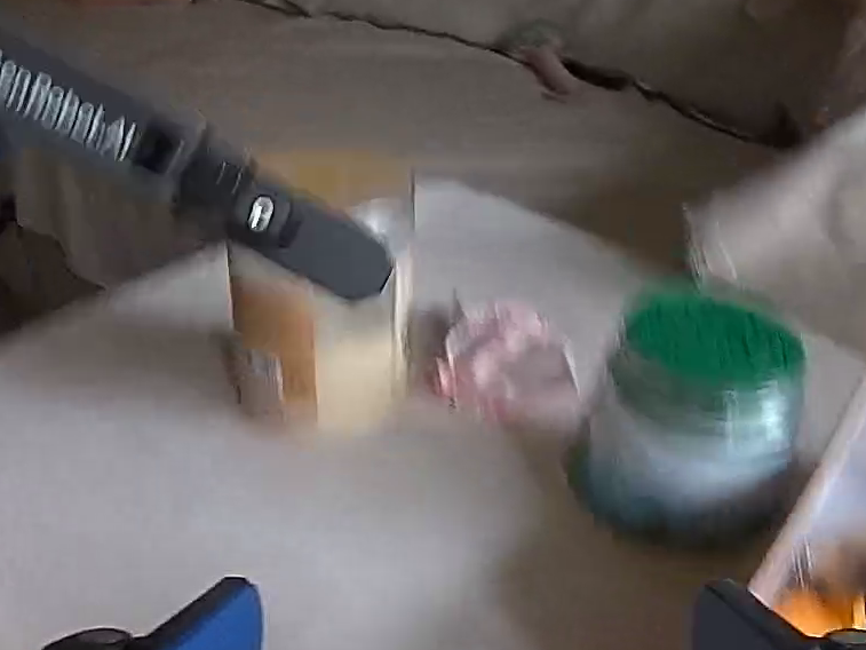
Query: Is the width of the green-lidded jar over 3cm? Write 1 for yes and 0 for no.
Result: 1
Query: Centring the green-lidded jar horizontally in the frame: does it need to travel right or left?
Result: left
